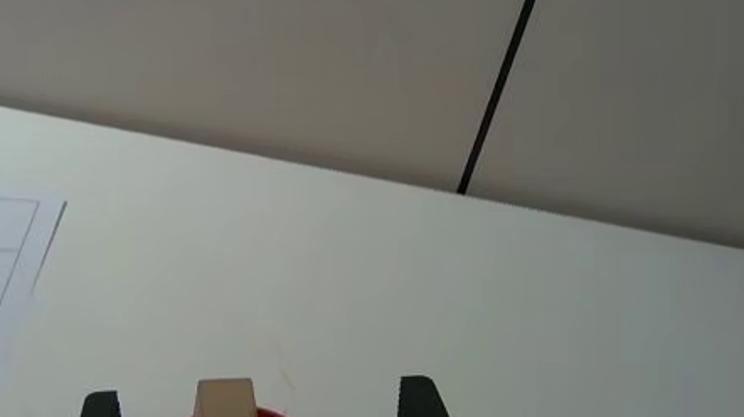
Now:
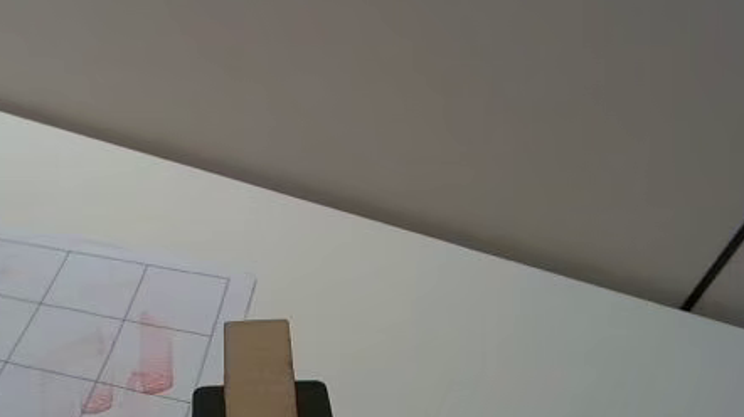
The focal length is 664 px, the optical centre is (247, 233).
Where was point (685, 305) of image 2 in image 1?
[460, 187]
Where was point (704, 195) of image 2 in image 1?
[453, 86]
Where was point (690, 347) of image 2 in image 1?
[460, 222]
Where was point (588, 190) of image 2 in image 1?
[359, 92]
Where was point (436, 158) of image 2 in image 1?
[227, 78]
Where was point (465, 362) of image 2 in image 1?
[256, 252]
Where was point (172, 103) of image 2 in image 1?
out of view
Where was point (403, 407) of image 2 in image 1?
[195, 294]
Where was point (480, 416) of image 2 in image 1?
[267, 295]
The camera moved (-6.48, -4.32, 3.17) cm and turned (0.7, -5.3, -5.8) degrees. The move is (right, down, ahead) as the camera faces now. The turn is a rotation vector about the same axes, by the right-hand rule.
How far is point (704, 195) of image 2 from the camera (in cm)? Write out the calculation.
Same point in image 1: (453, 86)
Lens distortion: small
Corrected for the turn = (453, 86) rotated by (-0.7, 5.3, 5.8) degrees = (536, 115)
Disparity in x = 536 - 704 = -168 px
Pixels from centre = 536 - 247 = 289 px
Depth = (focal length * move right - pixels from centre * move ahead) / disparity = (664 * (-6.48) - 289 * 3.17) / (-168) = (-4302.72 - 916.13) / (-168) = -5218.85 / (-168) = 31.1 cm
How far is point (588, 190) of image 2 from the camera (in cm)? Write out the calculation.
Same point in image 1: (359, 92)
Lens distortion: small
Corrected for the turn = (359, 92) rotated by (-0.7, 5.3, 5.8) degrees = (437, 113)
Disparity in x = 437 - 588 = -151 px
Pixels from centre = 437 - 247 = 190 px
Depth = (focal length * move right - pixels from centre * move ahead) / disparity = (664 * (-6.48) - 190 * 3.17) / (-151) = (-4302.72 - 602.3) / (-151) = -4905.02 / (-151) = 32.5 cm
